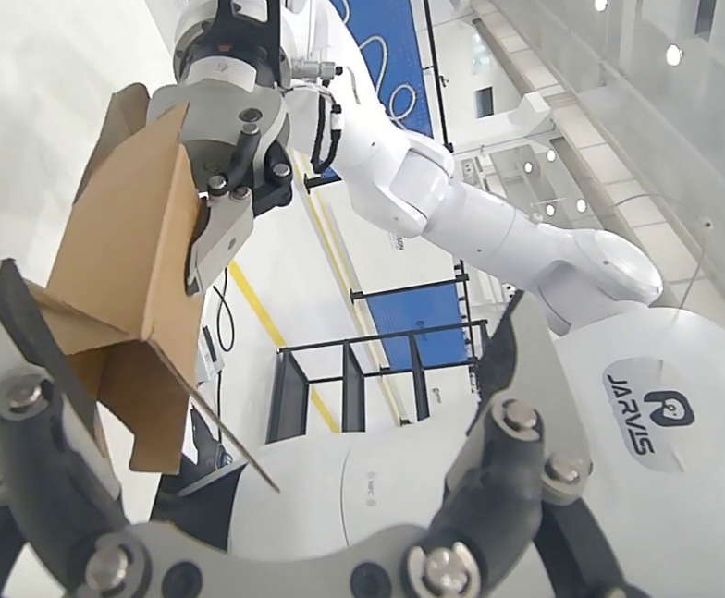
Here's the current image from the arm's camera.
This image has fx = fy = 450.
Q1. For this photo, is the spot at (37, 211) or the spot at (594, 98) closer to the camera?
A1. the spot at (37, 211)

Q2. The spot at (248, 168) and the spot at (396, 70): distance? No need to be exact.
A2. about 3.0m

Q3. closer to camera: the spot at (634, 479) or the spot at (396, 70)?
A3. the spot at (634, 479)

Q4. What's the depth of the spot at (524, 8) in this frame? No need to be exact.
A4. about 5.7m

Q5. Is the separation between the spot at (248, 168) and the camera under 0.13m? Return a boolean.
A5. false

